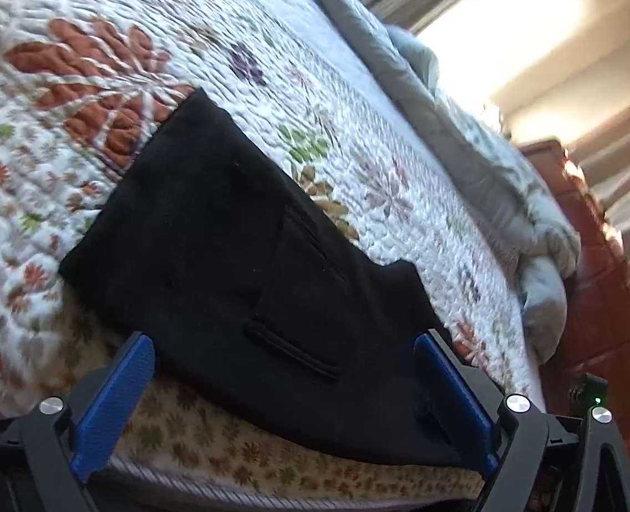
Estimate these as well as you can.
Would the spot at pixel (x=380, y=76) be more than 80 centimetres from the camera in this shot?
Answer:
yes
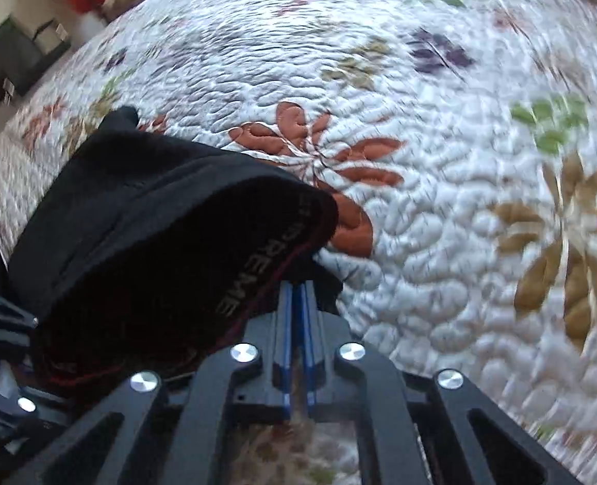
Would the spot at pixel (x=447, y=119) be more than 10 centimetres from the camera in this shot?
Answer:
yes
